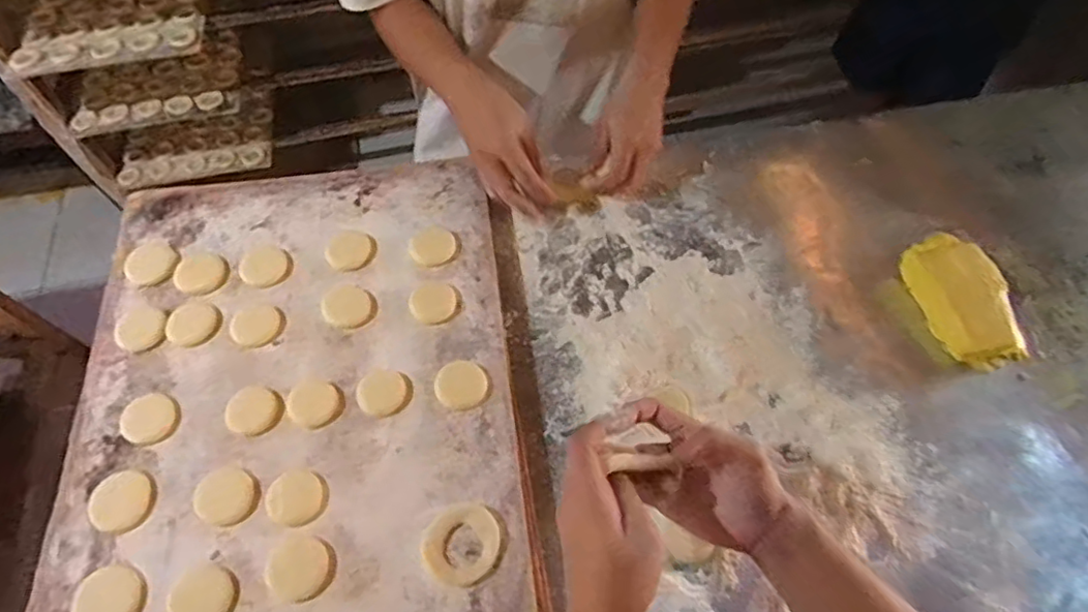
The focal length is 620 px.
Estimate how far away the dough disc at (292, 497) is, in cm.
56.2
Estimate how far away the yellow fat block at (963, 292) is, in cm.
67.7
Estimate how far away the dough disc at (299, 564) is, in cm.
53.3
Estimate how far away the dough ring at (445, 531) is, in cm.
54.4
